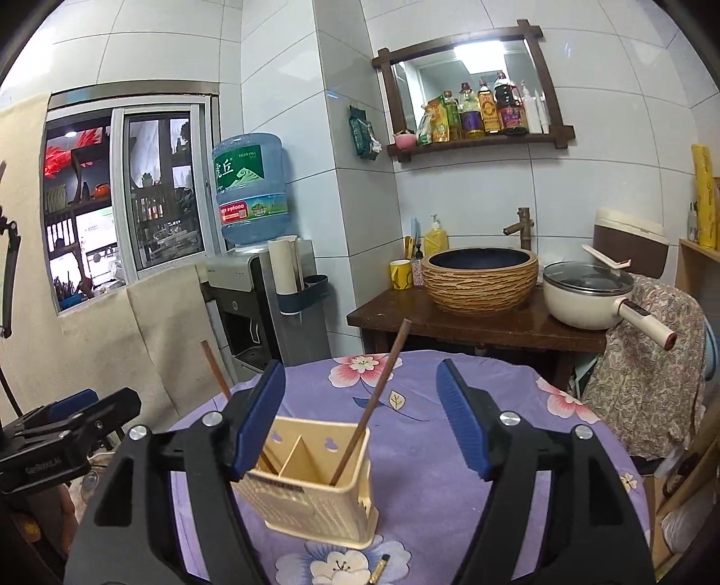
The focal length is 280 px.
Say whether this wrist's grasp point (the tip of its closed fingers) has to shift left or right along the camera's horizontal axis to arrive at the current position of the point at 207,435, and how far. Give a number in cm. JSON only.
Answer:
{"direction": "left", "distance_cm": 4.8}

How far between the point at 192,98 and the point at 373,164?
2.844 ft

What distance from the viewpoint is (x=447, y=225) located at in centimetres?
110.0

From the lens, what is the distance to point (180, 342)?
35.30 inches

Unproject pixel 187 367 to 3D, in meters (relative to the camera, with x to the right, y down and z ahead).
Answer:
(-0.684, 0.309, 0.920)

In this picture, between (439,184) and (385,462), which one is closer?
(385,462)

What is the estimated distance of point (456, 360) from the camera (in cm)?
55.4

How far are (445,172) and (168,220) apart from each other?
1165 millimetres

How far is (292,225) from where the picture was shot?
40.44 inches

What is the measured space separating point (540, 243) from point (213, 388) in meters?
1.462

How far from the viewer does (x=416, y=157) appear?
1.083 metres

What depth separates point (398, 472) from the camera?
0.314 metres

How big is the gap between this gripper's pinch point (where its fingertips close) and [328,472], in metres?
0.196

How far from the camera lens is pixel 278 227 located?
92.4 cm

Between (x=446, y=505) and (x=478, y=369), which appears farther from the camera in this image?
(x=478, y=369)

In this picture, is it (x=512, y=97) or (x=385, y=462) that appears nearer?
(x=385, y=462)

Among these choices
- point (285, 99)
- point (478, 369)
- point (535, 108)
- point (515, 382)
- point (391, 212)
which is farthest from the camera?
point (391, 212)

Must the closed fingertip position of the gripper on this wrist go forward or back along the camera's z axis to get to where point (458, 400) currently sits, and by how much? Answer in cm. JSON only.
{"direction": "back", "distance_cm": 3.4}

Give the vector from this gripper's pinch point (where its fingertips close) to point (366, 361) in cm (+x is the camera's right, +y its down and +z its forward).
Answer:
(1.4, 12.2, 47.8)

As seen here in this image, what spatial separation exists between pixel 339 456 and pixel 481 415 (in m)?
0.204

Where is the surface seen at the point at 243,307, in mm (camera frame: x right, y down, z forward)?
(-398, 57, 889)

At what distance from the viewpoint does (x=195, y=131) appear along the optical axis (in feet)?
2.877

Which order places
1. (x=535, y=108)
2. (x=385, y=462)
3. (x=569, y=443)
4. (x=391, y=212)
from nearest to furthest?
1. (x=569, y=443)
2. (x=385, y=462)
3. (x=535, y=108)
4. (x=391, y=212)

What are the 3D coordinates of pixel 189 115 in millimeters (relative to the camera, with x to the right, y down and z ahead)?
(-737, -758, 848)

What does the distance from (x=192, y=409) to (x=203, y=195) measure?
2.943 ft

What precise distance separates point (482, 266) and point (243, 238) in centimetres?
85.8

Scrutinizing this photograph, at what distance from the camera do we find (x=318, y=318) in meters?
1.059
